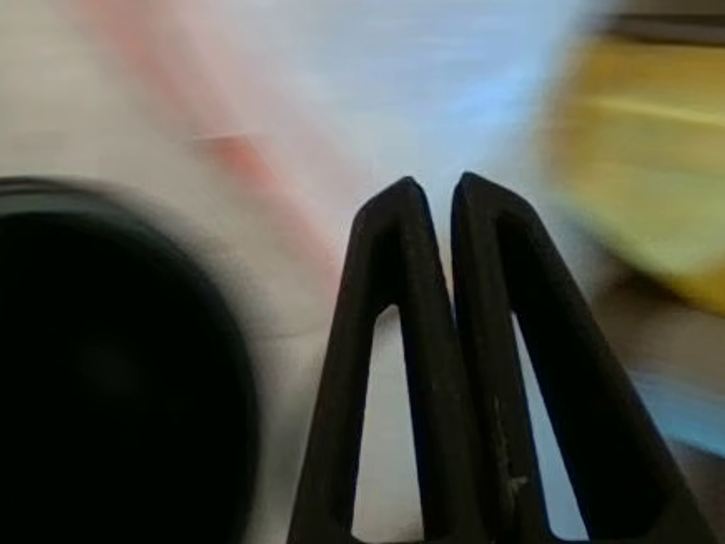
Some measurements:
what depth is point (561, 35) at The depth is 885mm.
what depth is point (93, 170) at The depth is 691mm.
what depth is point (128, 353) at The depth is 518mm.
what depth is point (70, 143) at The depth is 678mm.
what depth is point (624, 4) at The depth is 1048mm.
